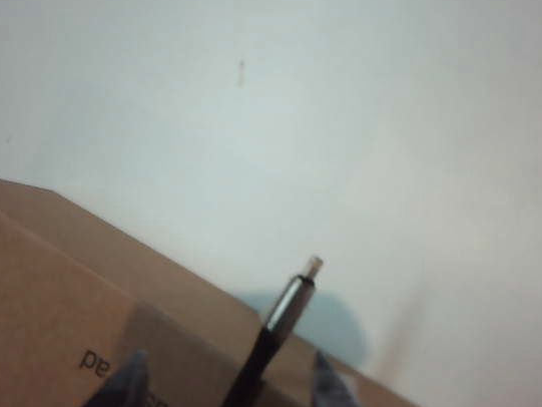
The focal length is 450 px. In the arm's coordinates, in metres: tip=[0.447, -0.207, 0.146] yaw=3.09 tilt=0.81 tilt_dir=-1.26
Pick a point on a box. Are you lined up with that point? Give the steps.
Box: at (55, 295)
Where the gripper would land if lowered vertically: (282, 351)
Error right in the picture ≈ -0.080 m
Error up in the picture ≈ 0.013 m
Picture right, in the arm's axes = (cos(yaw), sin(yaw)) = (cos(3.09), sin(3.09)) = (-0.999, 0.052)
Picture up, in the arm's axes = (-sin(yaw), cos(yaw)) = (-0.052, -0.999)
Move = error right × picture right + error up × picture up = -0.080 × (-0.999, 0.052) + 0.013 × (-0.052, -0.999) = (0.079, -0.017) m
Goal = tip + move = (0.447, -0.207) + (0.079, -0.017) = (0.526, -0.224) m
Distance to move = √(0.079² + (-0.017)²) = 0.081 m
Lined up (within 0.02 m)? 0.081 ≥ 0.02, so no
